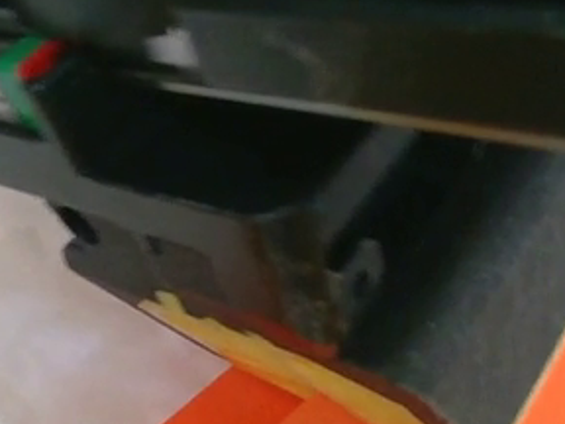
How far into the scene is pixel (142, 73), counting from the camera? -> Roughly 6.4 centimeters.
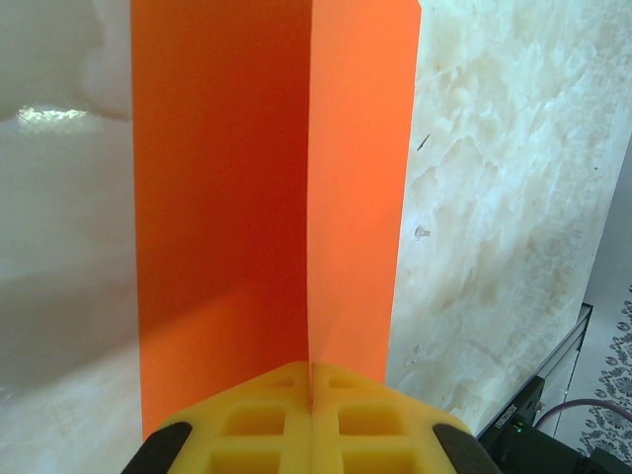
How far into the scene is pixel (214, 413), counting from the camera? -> Roughly 6.7 centimeters.
